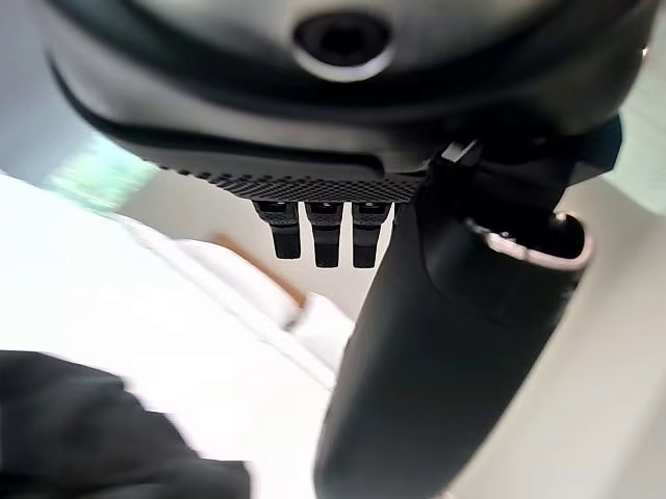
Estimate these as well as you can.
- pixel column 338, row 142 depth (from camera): 0.060 m
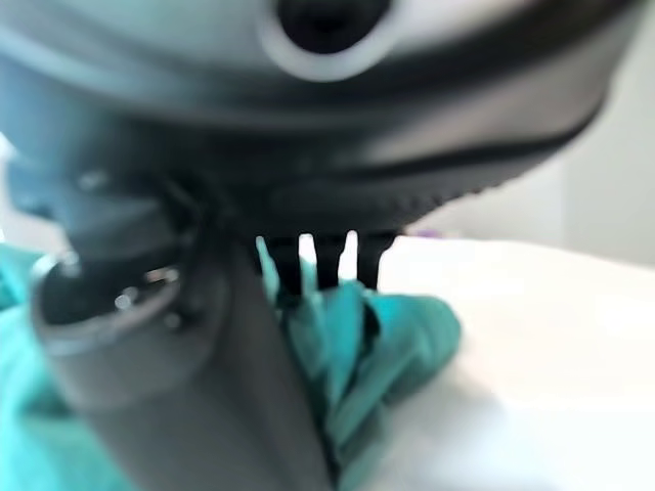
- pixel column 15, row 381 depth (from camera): 0.090 m
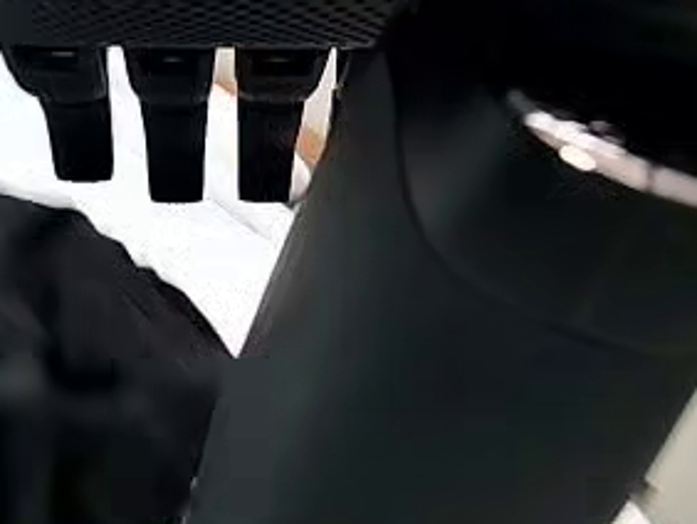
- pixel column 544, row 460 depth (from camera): 0.064 m
